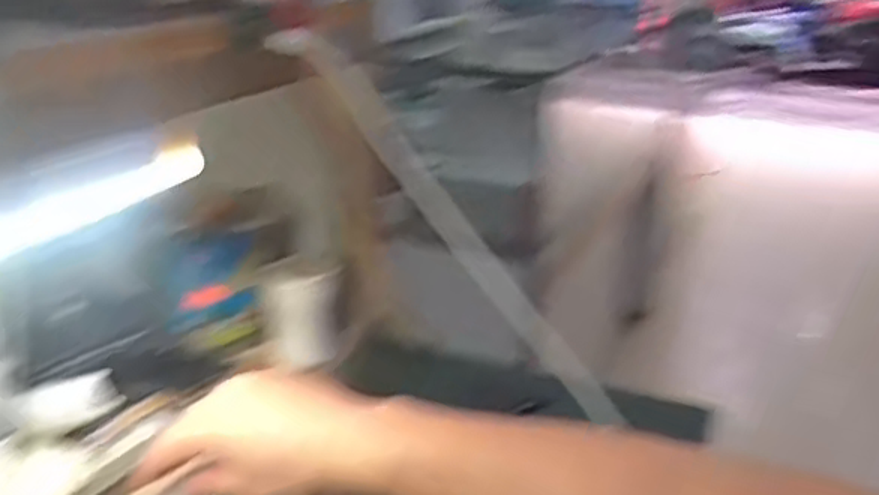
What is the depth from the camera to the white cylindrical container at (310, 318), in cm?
73.8
